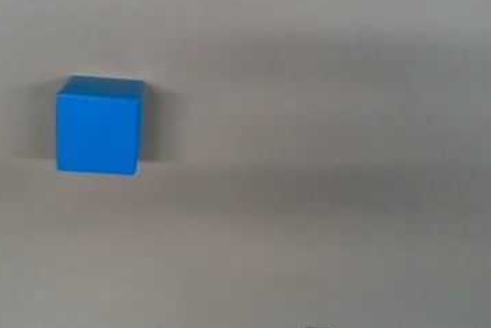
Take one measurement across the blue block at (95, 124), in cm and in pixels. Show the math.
Physical size ≈ 4.9 cm
Endpoints: (56, 122), (139, 128)
Size in the image = sqrt((139 - 56)^2 + (128 - 122)^2) = 83 px
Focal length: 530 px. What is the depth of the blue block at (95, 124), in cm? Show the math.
Depth = focal length * physical size / size in the image = 530 * 4.9 / 83 = 31.3 cm
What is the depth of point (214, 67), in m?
0.356
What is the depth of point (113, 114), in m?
0.314
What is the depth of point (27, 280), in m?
0.408
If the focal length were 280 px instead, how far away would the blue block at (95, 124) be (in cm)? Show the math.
Depth = focal length * physical size / size in the image = 280 * 4.9 / 83 = 16.5 cm
